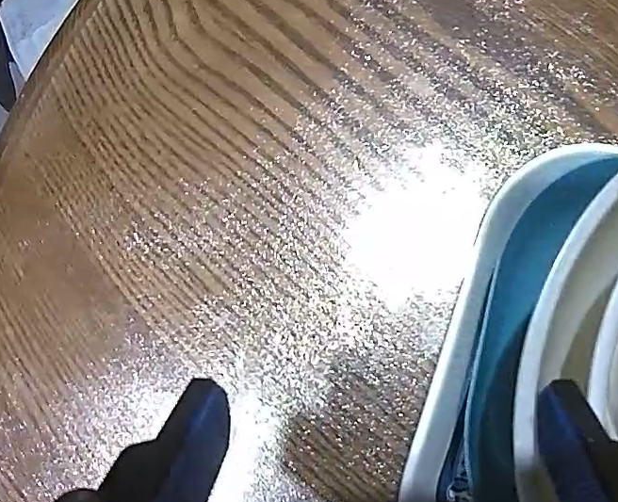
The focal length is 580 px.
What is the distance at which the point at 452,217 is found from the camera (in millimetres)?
185

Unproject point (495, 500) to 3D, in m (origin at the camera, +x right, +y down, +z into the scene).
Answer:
(0.048, 0.067, 0.138)

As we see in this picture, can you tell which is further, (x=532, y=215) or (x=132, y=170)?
(x=132, y=170)

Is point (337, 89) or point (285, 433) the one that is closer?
point (285, 433)

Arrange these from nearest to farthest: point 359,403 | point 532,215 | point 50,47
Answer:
point 532,215
point 359,403
point 50,47

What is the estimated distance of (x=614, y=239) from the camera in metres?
0.11

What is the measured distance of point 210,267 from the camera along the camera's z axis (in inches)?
7.60

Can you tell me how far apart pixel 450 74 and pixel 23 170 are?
0.563ft

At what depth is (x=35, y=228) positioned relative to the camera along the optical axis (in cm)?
20.7

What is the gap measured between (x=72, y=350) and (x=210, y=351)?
0.176ft

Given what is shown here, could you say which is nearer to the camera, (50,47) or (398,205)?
(398,205)

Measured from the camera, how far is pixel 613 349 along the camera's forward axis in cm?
10.2

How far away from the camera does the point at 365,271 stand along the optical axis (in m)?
0.18

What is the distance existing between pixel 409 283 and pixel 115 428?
0.11 metres

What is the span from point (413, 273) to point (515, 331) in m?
0.04

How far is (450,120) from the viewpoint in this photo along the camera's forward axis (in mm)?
193

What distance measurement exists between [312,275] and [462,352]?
2.33 inches

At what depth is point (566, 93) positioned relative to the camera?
0.19 metres

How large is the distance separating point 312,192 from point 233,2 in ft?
0.30

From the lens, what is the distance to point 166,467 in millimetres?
89

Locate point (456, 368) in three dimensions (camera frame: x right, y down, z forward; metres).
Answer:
(0.038, 0.031, 0.147)

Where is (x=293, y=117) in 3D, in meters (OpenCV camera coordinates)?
(-0.006, -0.047, 0.201)

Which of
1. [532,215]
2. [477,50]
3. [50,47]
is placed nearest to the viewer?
[532,215]
